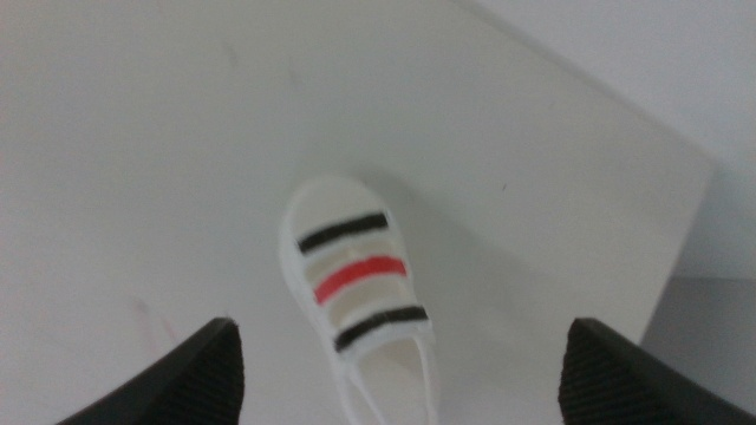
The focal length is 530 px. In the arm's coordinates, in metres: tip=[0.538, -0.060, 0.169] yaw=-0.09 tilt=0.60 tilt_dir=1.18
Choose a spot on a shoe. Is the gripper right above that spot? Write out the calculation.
Shoe: pixel (357, 289)
Spot straight below the gripper: (343, 349)
Gap right in the image ≈ 0.006 m
Gap up in the image ≈ 0.025 m
Image right, in the arm's axes = (cos(yaw), sin(yaw)) = (cos(-0.09), sin(-0.09)) = (0.996, -0.090)
Image up, in the arm's axes = (-sin(yaw), cos(yaw)) = (0.090, 0.996)
Move = gap right · image right + gap up · image up = 0.006 · (0.996, -0.090) + 0.025 · (0.090, 0.996) = (0.008, 0.024) m
New position = tip + move = (0.538, -0.060) + (0.008, 0.024) = (0.546, -0.036) m
Distance to move = √(0.008² + 0.024²) = 0.025 m
Lined up (within 0.02 m)? 0.025 ≥ 0.02, so no
